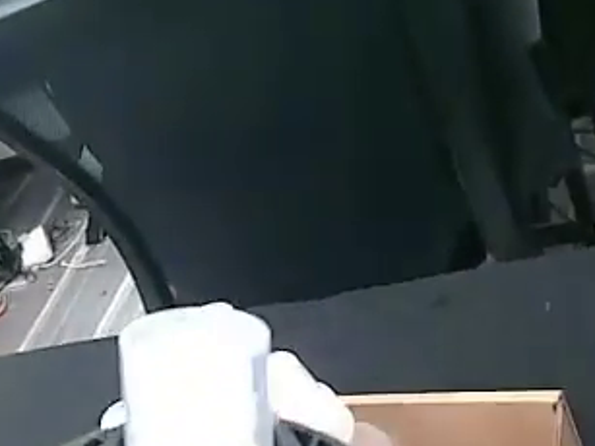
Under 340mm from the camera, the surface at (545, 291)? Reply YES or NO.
NO
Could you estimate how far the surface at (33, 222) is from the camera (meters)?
2.179m
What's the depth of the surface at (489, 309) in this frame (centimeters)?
46.1cm
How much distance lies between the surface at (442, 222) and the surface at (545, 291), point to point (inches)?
11.6in
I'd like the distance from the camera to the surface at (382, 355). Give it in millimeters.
467mm
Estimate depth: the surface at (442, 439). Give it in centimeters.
38.6cm
